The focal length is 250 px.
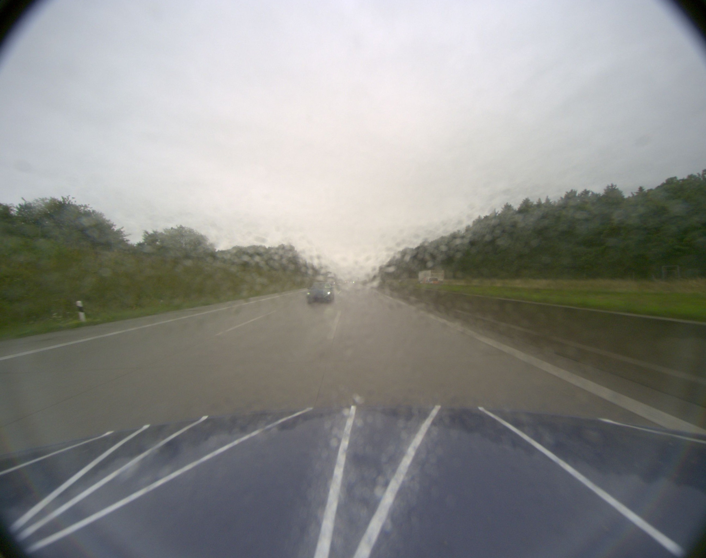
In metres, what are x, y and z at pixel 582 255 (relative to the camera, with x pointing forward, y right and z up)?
(41.05, 37.78, 4.37)

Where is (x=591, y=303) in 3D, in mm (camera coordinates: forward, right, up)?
(6288, 6012, -538)

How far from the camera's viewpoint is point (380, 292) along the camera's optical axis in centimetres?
2940

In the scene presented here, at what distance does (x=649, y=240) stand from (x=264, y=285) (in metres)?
51.6

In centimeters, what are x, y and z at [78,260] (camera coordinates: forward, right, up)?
(1846, -2057, 161)

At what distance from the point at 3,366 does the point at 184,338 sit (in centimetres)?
340

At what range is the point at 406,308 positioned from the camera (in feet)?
44.5

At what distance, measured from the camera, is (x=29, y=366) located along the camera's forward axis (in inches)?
217

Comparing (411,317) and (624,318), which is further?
(411,317)

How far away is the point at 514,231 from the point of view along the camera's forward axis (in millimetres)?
66014

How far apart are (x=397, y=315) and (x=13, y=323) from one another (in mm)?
16615

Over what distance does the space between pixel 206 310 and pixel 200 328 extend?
7.03 metres

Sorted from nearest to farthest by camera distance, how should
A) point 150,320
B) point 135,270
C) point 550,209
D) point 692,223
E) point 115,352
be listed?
point 115,352
point 150,320
point 135,270
point 692,223
point 550,209

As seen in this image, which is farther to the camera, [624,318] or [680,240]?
[680,240]

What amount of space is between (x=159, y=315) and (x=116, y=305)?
15.0 ft

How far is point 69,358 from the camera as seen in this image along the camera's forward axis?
6018mm

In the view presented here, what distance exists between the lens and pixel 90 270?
18385mm

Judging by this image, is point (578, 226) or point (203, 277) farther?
point (578, 226)

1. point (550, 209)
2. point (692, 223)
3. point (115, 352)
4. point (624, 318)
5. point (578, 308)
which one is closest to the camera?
point (624, 318)

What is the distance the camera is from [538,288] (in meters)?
29.5

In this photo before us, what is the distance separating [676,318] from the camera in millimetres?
4028

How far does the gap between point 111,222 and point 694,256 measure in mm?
63979

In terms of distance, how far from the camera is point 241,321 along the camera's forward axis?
1061 centimetres
